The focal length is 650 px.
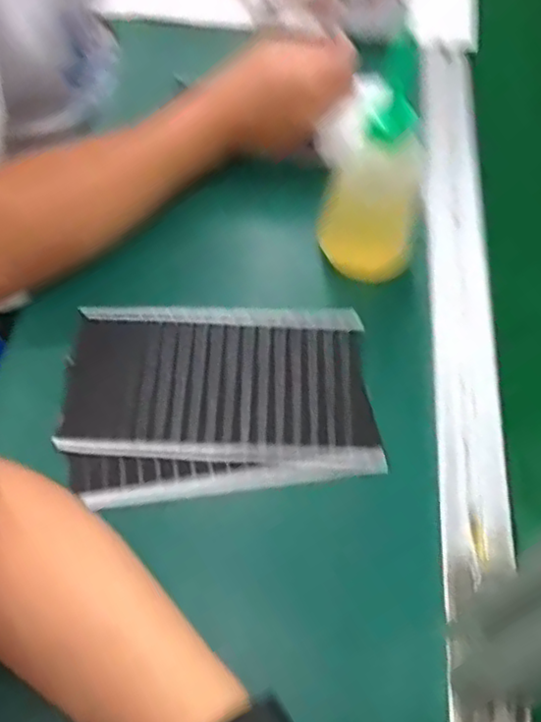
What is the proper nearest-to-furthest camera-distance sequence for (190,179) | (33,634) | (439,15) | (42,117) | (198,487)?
(33,634) < (198,487) < (190,179) < (42,117) < (439,15)

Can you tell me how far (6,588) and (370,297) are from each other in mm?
339

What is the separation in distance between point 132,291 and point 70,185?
11.0 cm

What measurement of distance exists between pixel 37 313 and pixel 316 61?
27.8 cm

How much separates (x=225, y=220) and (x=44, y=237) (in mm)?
152

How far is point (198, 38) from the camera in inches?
29.16

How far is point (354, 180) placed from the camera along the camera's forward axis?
448 millimetres

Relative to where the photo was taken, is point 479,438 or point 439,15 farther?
point 439,15

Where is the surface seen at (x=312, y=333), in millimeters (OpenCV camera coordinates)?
(28, -19, 466)

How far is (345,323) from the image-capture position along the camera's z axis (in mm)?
466

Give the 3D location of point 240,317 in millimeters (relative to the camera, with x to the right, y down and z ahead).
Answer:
(-23, -30, 463)

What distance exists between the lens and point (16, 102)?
1.791ft

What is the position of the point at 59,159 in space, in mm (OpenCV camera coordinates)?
(-144, -136, 438)

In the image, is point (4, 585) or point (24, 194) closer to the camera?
point (4, 585)

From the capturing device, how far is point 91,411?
1.469ft

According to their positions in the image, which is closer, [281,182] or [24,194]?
[24,194]

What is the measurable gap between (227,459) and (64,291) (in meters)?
0.19

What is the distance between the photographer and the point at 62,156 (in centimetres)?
44.2

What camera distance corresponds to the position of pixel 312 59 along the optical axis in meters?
0.49

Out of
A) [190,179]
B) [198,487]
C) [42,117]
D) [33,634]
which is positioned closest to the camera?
[33,634]

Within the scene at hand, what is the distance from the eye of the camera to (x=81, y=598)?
0.28m

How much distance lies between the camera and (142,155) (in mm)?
466

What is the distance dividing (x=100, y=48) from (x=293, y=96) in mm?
285
